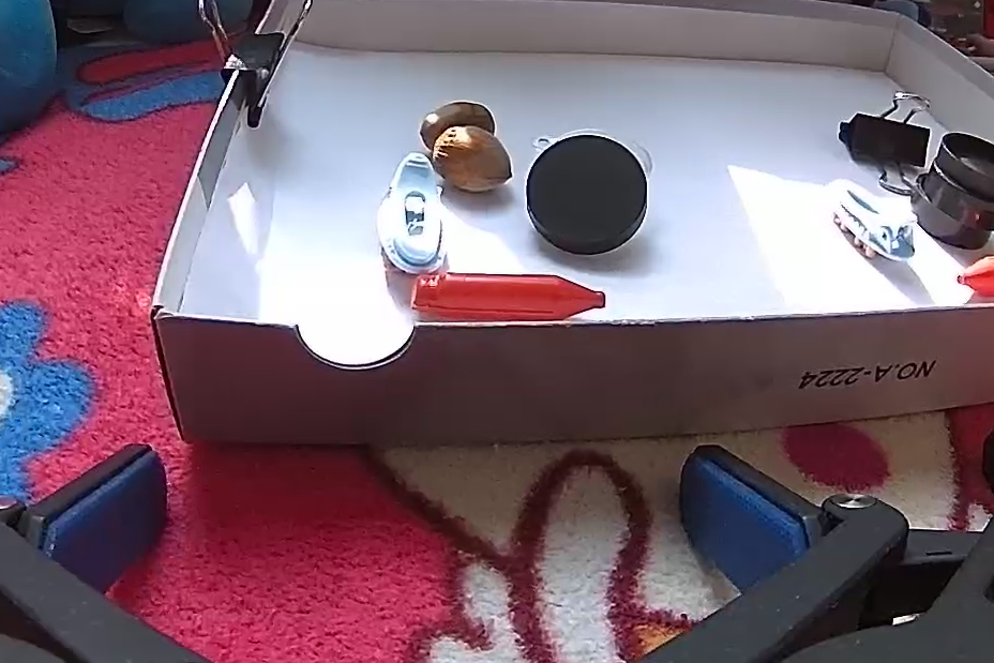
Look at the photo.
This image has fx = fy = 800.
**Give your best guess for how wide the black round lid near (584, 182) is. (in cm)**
approximately 3.3 cm

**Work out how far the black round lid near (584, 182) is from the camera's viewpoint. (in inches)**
approximately 8.4 in

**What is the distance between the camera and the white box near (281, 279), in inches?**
approximately 7.8 in

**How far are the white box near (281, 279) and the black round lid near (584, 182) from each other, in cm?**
approximately 8.4 cm

